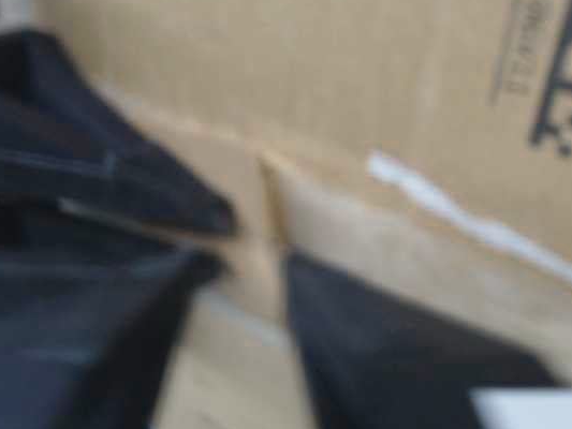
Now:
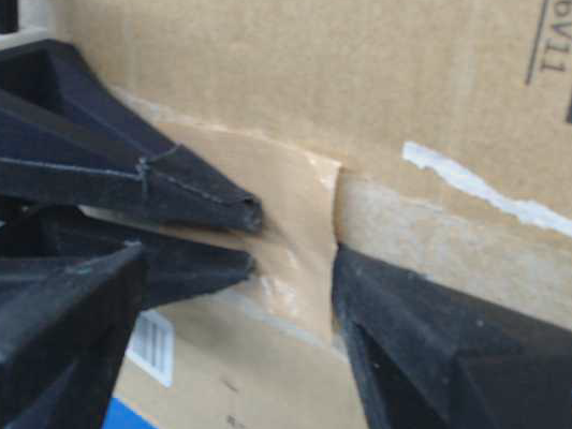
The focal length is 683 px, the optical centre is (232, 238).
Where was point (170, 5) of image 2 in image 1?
[147, 0]
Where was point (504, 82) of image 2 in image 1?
[469, 100]
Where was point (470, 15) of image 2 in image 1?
[438, 31]
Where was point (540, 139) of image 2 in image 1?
[502, 160]
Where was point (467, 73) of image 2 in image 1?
[433, 89]
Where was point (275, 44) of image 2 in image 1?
[248, 46]
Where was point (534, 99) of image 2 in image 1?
[498, 119]
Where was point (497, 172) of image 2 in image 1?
[460, 189]
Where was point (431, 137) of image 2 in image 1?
[398, 150]
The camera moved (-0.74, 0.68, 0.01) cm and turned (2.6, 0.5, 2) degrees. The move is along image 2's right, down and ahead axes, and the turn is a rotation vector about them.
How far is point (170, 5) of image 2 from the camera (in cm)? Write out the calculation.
In image 1: (147, 0)
Lens distortion: small
Corrected for the turn = (147, 0) rotated by (-2.6, -0.5, -2) degrees = (135, 37)
Parallax in x = 135 − 170 = -35 px
Pixels from centre = 135 − 232 = -97 px
Depth = (focal length × move right − pixels from centre × move ahead) / parallax = (683 × (-0.74) − (-97) × 0.01) / (-35) = (-505.42 − (-0.97)) / (-35) = -504.45 / (-35) = 14.4 cm
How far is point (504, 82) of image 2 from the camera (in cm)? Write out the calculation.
In image 1: (469, 100)
Lens distortion: small
Corrected for the turn = (469, 100) rotated by (-2.6, -0.5, -2) degrees = (456, 124)
Parallax in x = 456 − 504 = -48 px
Pixels from centre = 456 − 232 = 224 px
Depth = (focal length × move right − pixels from centre × move ahead) / parallax = (683 × (-0.74) − 224 × 0.01) / (-48) = (-505.42 − 2.24) / (-48) = -507.66 / (-48) = 10.6 cm
